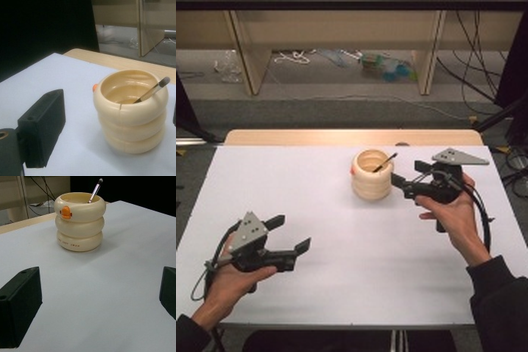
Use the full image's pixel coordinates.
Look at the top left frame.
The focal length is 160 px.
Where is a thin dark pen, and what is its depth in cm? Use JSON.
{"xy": [152, 90], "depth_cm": 19.4}
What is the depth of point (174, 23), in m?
1.43
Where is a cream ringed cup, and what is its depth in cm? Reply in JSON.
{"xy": [130, 110], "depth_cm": 18.8}
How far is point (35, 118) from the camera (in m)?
0.07
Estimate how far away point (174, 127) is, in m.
0.27
